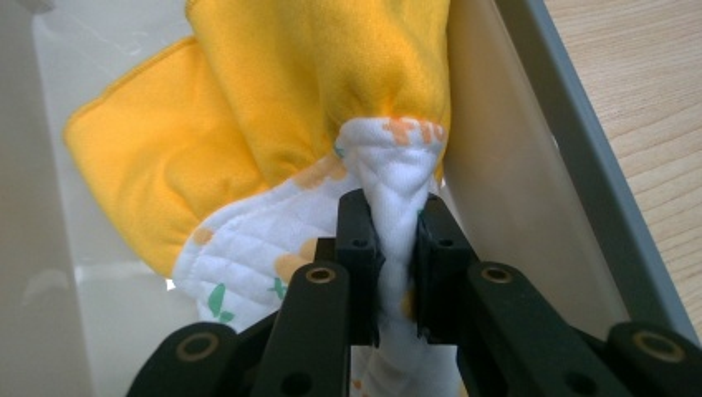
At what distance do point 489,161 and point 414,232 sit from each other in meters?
0.051

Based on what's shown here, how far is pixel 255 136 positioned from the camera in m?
0.121

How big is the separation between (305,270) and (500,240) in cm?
8.3

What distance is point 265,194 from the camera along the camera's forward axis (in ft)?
0.362

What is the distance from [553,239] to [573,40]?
0.147 meters

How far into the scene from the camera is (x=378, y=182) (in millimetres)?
88

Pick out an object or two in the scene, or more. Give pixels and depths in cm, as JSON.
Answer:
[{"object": "yellow cloth", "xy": [274, 91], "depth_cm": 12.2}]

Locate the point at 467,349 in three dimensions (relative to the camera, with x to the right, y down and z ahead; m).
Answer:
(0.024, 0.031, 0.073)

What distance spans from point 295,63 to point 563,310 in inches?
4.19

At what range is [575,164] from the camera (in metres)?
0.093

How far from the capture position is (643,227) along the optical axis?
0.084 metres

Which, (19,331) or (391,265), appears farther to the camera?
(19,331)

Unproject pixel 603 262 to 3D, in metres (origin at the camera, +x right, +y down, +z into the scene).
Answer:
(0.065, 0.016, 0.092)

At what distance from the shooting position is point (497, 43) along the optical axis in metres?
0.106

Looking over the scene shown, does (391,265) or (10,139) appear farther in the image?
(10,139)

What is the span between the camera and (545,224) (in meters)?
0.106

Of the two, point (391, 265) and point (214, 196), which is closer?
point (391, 265)

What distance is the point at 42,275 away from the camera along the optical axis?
0.145m
